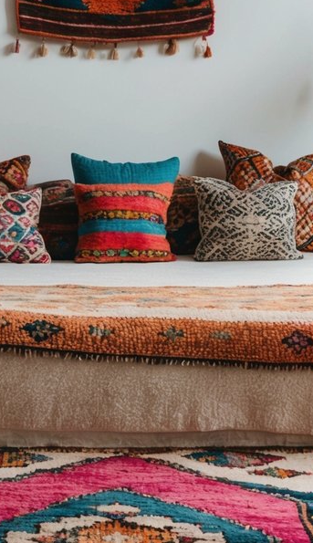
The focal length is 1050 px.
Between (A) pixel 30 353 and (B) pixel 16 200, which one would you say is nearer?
(A) pixel 30 353

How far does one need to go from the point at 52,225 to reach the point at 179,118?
2.67ft

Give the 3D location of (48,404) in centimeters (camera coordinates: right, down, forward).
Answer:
(-33, 41, 325)

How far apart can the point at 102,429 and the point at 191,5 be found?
232 cm

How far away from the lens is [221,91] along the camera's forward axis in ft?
16.0

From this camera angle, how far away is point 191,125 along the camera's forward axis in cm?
488

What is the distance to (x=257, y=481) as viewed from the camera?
3.03 m

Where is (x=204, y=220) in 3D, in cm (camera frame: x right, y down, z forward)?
(21, -22, 448)

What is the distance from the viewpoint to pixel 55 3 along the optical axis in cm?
477

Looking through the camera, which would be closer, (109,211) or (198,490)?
(198,490)

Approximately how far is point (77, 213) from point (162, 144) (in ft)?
1.88

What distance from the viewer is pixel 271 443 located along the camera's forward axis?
11.0 feet

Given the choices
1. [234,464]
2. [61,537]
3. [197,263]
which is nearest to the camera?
[61,537]

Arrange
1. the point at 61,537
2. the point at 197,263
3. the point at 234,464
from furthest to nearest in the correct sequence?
1. the point at 197,263
2. the point at 234,464
3. the point at 61,537

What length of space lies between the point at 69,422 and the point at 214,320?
0.55 meters

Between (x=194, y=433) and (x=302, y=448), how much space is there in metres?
0.35

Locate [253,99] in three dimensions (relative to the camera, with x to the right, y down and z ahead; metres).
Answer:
(0.45, -0.80, 4.87)

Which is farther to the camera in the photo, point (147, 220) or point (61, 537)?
point (147, 220)

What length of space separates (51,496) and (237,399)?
27.7 inches

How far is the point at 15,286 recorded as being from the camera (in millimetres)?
3785

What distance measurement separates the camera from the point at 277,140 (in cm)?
490

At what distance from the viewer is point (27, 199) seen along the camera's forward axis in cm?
446

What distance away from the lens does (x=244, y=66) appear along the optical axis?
15.9 ft
